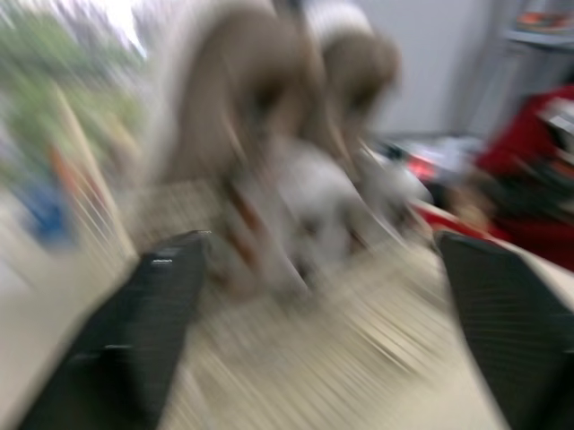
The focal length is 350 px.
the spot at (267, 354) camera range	12.9 inches
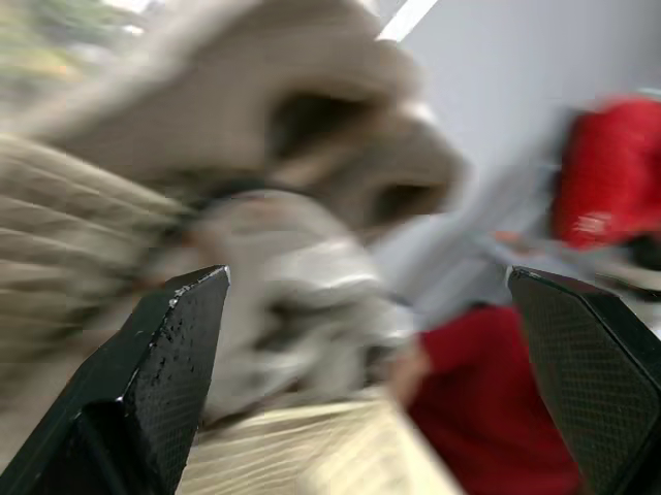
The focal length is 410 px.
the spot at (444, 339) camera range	34.1 inches
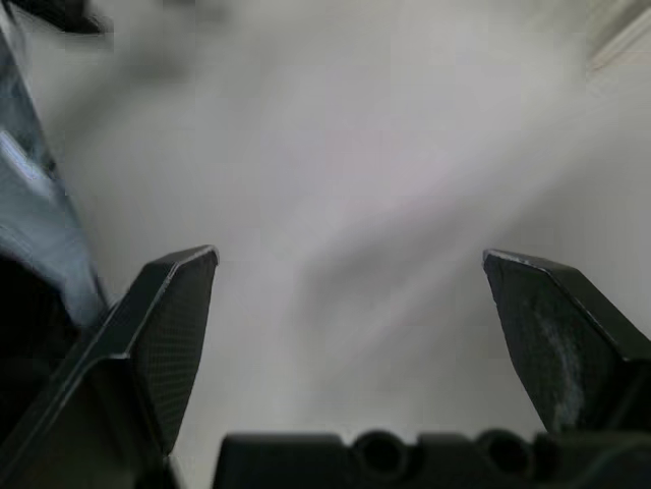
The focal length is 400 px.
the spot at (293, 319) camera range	6.1 inches
